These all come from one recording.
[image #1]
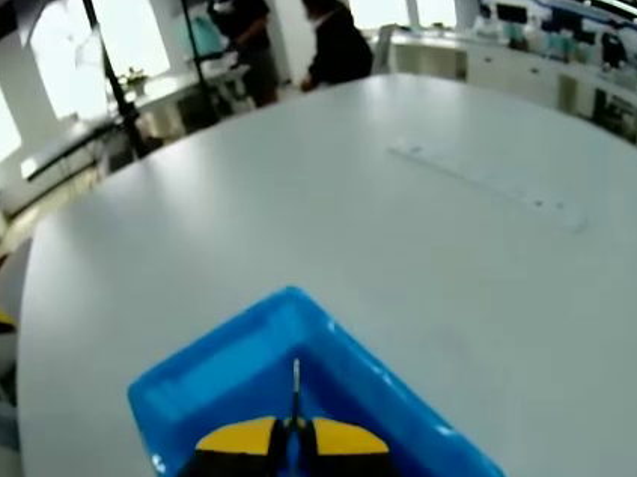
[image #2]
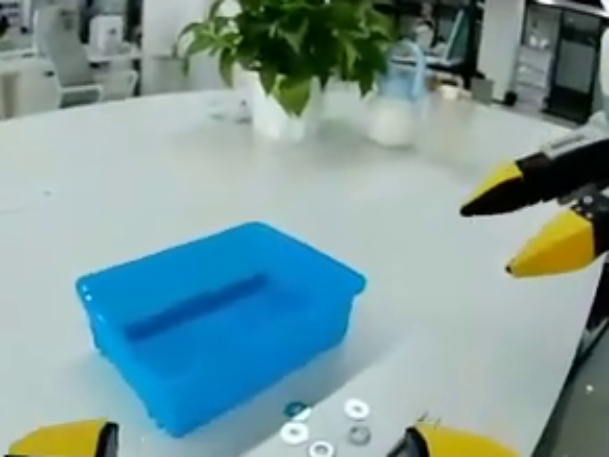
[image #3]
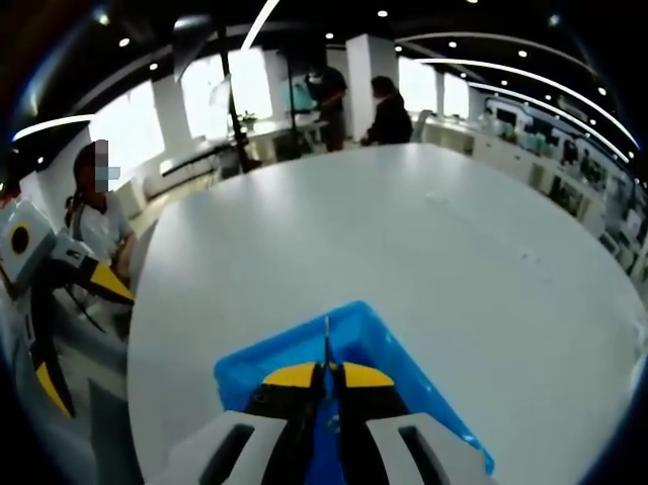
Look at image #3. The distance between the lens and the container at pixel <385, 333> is 5.3 in.
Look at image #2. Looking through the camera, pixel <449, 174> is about 28.4 in away.
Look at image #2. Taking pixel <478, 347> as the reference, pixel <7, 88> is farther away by 72.4 in.
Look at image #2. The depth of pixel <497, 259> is 18.3 in.
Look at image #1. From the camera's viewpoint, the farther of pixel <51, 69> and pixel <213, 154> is pixel <51, 69>.
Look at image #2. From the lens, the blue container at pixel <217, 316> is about 13.1 in away.
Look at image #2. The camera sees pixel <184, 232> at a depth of 18.0 in.
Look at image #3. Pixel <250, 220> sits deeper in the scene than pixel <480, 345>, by 8.4 in.
